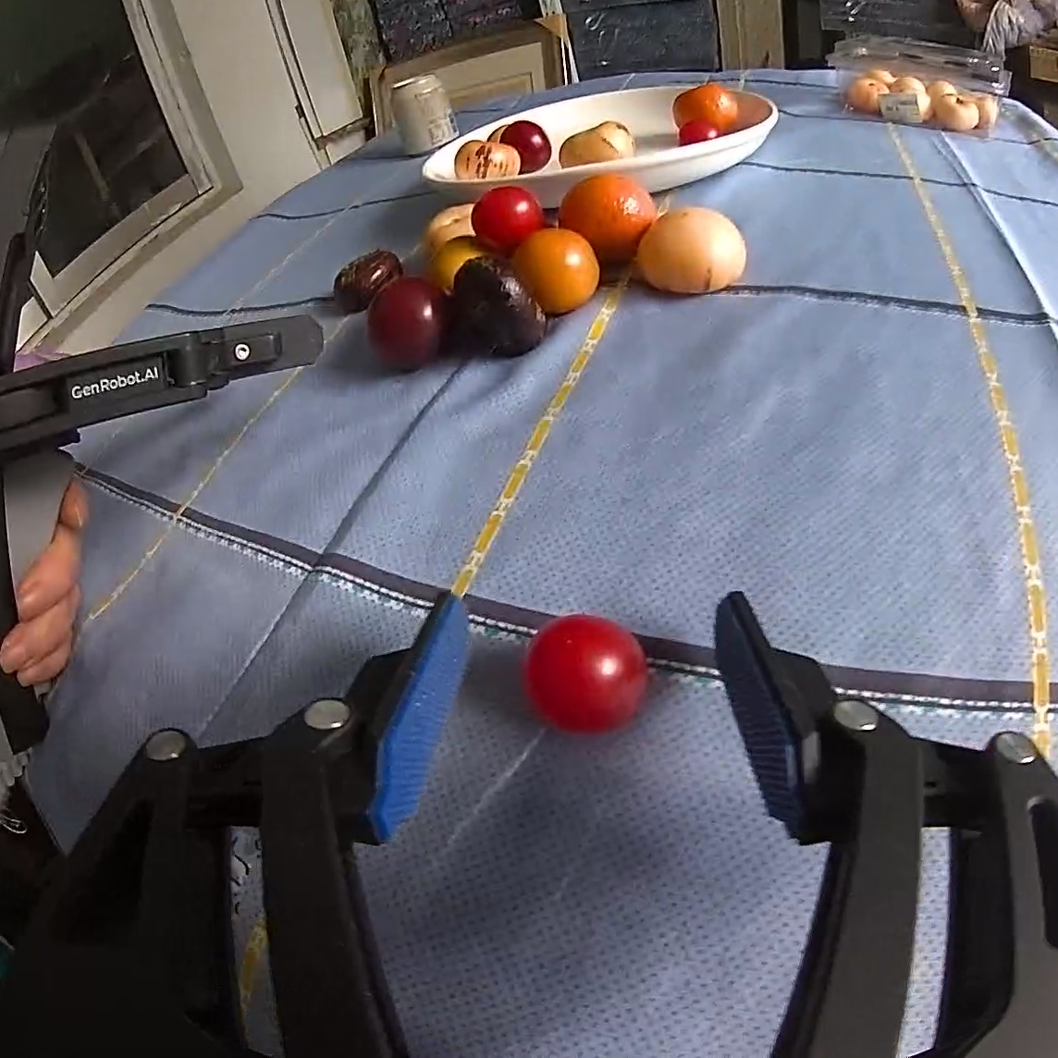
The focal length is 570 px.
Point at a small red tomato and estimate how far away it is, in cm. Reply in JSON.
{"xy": [586, 670], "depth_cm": 10.8}
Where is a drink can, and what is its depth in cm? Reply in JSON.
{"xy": [424, 114], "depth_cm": 51.7}
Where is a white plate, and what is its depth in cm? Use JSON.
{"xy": [677, 160], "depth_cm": 27.3}
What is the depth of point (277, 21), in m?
1.055
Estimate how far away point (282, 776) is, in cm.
5.6
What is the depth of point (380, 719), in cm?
7.2
